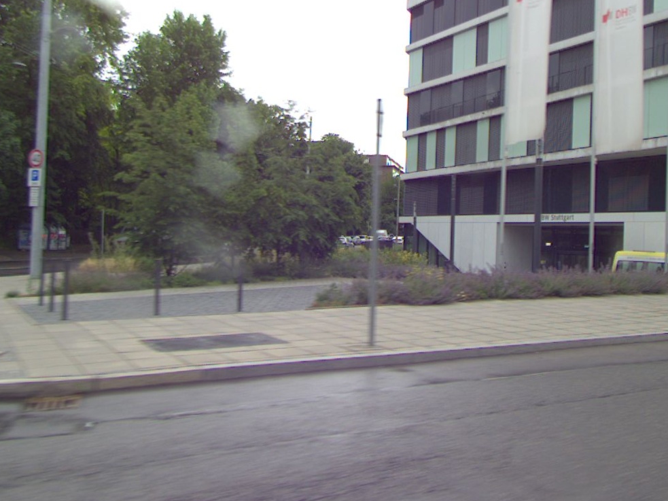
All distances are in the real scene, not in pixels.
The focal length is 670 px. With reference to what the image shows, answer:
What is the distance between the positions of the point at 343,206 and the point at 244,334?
17.2 meters

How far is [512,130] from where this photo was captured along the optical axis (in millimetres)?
15070

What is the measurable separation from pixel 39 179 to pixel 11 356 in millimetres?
15060

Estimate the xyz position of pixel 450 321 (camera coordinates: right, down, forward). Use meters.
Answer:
(1.95, 1.15, 11.35)

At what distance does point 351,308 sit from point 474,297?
3.11 meters

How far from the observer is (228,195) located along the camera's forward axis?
20.6 metres

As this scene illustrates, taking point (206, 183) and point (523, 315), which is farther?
point (206, 183)

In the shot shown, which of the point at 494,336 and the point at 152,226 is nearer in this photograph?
the point at 494,336

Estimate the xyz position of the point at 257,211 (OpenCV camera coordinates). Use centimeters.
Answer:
(-245, -121, 2136)

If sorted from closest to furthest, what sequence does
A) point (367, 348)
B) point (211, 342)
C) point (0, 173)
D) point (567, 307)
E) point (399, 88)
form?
1. point (367, 348)
2. point (211, 342)
3. point (567, 307)
4. point (0, 173)
5. point (399, 88)

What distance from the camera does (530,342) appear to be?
9.45m

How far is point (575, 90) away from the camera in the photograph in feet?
131

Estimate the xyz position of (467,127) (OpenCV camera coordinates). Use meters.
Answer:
(9.97, -8.89, 50.12)

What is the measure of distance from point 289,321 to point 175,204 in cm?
932

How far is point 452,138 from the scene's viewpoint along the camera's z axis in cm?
5152

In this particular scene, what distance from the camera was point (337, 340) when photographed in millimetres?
9248

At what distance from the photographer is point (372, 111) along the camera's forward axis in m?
8.35

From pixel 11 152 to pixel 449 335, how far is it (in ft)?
110

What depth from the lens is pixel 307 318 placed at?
452 inches

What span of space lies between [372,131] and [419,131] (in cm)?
4895

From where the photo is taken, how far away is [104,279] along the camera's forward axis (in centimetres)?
1705

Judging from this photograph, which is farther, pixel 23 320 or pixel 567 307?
pixel 567 307

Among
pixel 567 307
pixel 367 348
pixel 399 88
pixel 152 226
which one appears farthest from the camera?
pixel 399 88
